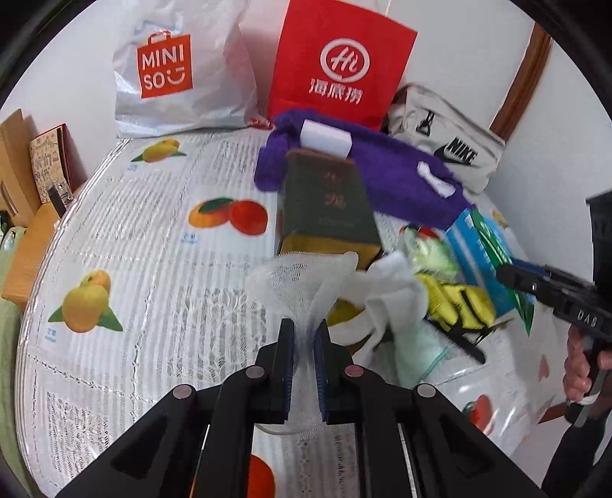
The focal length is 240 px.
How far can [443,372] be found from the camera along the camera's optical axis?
0.18m

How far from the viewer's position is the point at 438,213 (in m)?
0.29

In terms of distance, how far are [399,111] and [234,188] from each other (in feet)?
1.33

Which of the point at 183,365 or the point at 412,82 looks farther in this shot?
the point at 412,82

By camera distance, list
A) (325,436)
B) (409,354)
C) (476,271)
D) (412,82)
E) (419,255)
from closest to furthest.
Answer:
(325,436) < (409,354) < (419,255) < (476,271) < (412,82)

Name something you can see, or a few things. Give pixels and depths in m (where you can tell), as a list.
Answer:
- white mesh cloth (302,276)
- dark green tin (329,207): 0.177 m
- Nike bag (448,149): 0.398 m
- red paper bag (340,65): 0.289 m
- pale green cloth (415,356): 0.172 m
- Miniso bag (172,73)

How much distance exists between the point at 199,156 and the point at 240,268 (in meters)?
0.20

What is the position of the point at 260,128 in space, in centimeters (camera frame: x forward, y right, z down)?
(35.7, -7.3, -24.0)

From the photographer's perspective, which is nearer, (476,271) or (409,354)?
(409,354)

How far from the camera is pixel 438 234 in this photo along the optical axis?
0.31m

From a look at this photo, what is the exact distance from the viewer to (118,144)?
27.0 centimetres

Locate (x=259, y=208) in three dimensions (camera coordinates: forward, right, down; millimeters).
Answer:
(248, -47, -63)

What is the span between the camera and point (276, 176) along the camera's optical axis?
249 mm

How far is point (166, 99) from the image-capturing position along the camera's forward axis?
0.23 m

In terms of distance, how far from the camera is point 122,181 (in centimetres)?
22.7

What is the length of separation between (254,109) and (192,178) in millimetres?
210

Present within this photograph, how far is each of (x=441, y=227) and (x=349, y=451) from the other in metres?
0.32

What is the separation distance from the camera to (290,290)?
13.0 centimetres
